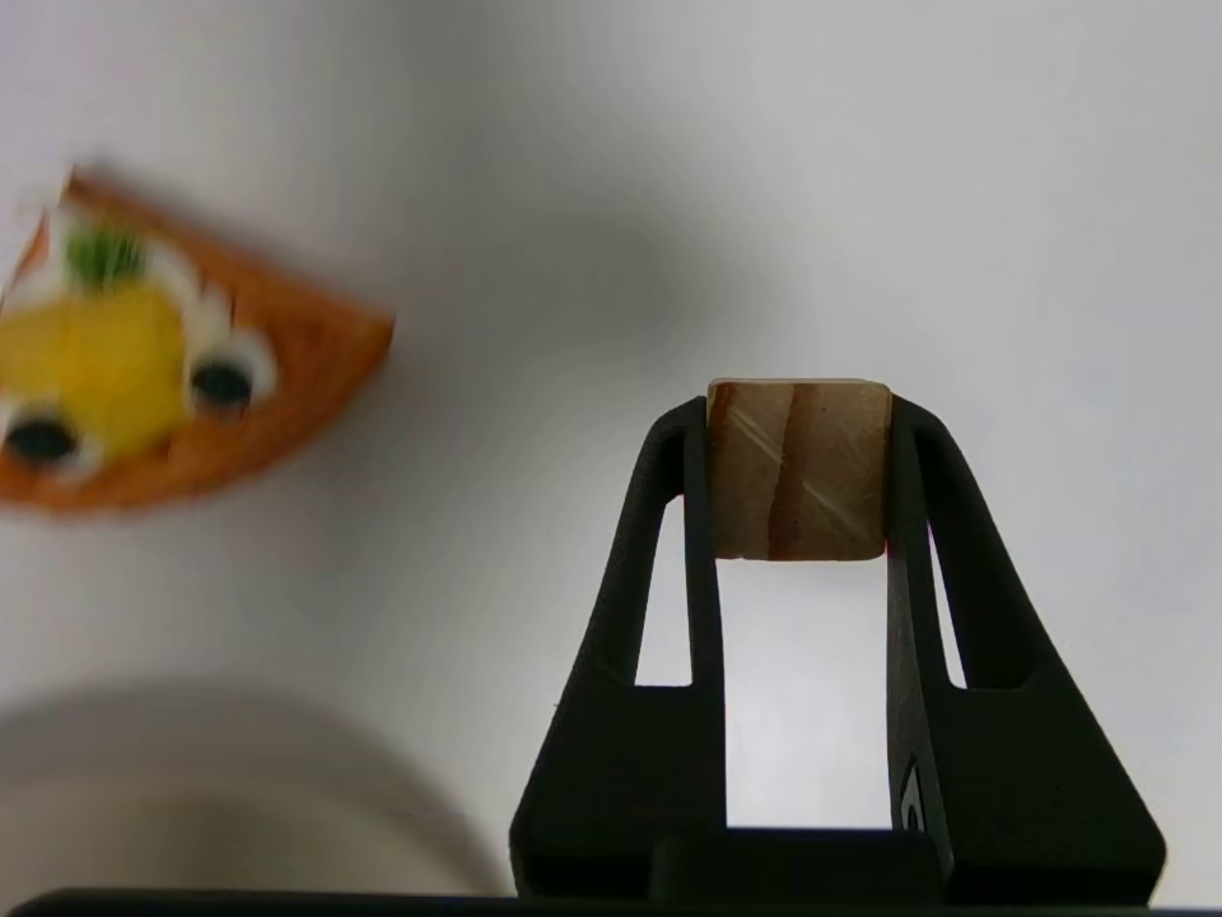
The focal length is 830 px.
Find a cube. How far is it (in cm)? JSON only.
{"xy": [801, 468], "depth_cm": 12.8}
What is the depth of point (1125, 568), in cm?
28.1
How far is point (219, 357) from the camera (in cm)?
19.0
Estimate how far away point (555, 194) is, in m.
0.243
